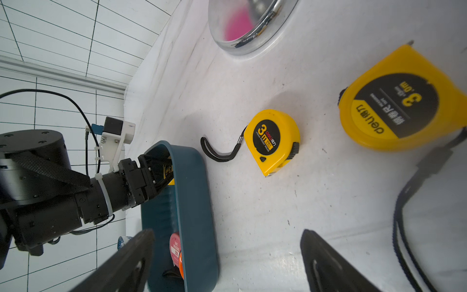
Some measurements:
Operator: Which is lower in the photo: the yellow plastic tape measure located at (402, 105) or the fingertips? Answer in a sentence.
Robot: In the photo, the fingertips appear lower than the yellow plastic tape measure located at (402, 105).
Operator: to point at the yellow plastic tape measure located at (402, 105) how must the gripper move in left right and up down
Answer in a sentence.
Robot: Adjust 4.3 in to the right and 2.5 in up.
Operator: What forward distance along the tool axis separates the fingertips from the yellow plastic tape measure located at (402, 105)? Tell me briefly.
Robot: Still 1.5 in.
